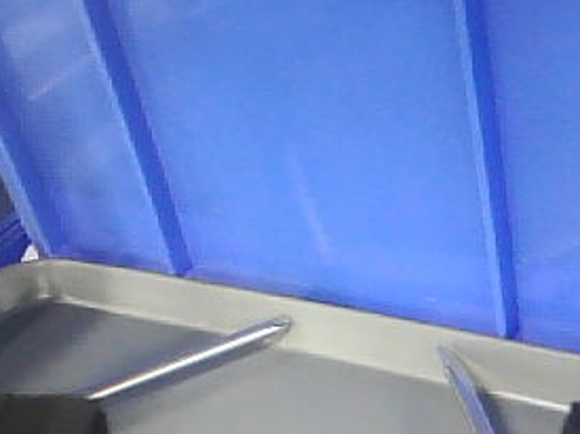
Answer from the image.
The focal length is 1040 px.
depth to point column 342, row 285	371 millimetres
point column 218, row 392–point column 216, row 317 distance	37 millimetres
farther object (point column 58, row 3 | point column 163, row 270)	point column 163, row 270
point column 218, row 392 camera distance	368 millimetres
farther from lens, point column 340, row 97 or point column 216, row 317	point column 216, row 317
camera range to point column 477, row 418	325 millimetres
